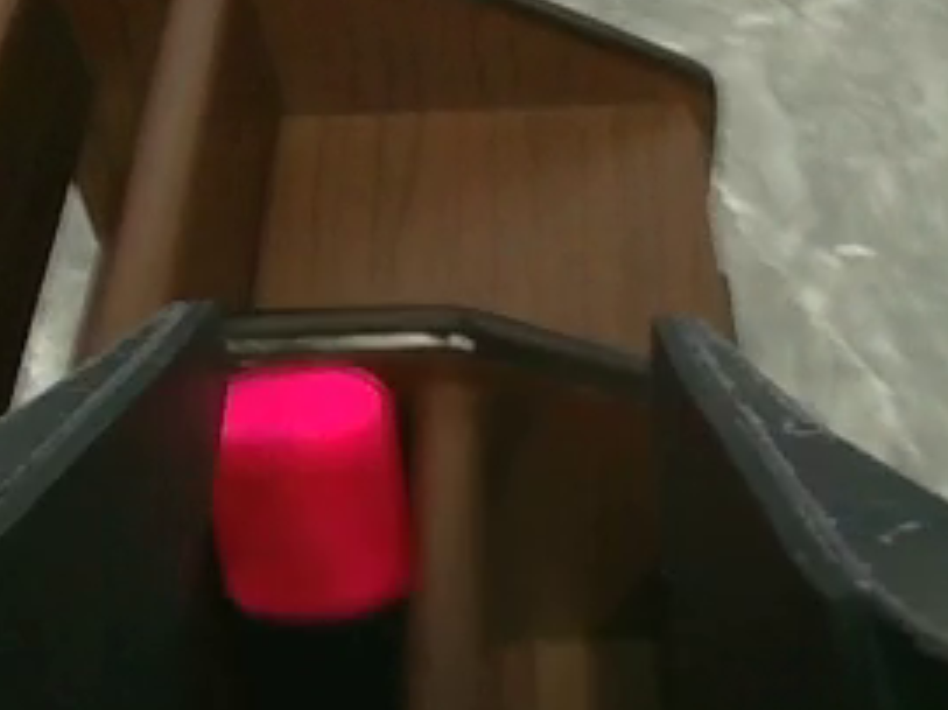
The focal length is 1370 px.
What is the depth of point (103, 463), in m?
0.11
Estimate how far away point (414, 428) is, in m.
0.19
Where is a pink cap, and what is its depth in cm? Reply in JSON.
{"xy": [309, 487], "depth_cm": 18.3}
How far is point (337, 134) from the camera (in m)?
0.26
